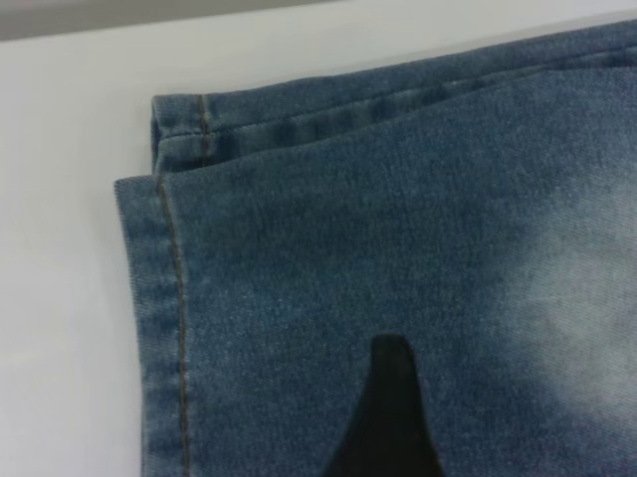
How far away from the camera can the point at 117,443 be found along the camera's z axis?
216 millimetres

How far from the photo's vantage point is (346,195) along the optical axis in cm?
22.1

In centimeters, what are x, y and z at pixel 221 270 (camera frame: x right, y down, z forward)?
(-3.7, 0.9, 21.4)

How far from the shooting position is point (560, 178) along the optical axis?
0.221 metres

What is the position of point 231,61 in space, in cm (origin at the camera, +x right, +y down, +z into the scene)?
(-3.6, -7.1, 23.5)

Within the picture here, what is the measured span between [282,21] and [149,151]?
7.2 cm

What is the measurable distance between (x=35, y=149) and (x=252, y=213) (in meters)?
0.087

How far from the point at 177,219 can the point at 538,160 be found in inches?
5.19

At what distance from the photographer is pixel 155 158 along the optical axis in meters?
0.228

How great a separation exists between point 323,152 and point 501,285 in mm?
80

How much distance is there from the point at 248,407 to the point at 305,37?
0.140 m

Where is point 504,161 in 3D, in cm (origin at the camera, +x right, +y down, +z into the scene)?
(6.5, -3.1, 22.3)

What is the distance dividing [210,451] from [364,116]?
0.435ft

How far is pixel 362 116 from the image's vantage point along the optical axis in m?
0.231

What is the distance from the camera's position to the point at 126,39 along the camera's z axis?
9.30 inches

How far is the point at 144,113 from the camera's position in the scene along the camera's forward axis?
23.2cm

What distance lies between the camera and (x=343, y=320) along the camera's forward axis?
8.47 inches

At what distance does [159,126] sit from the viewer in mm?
224
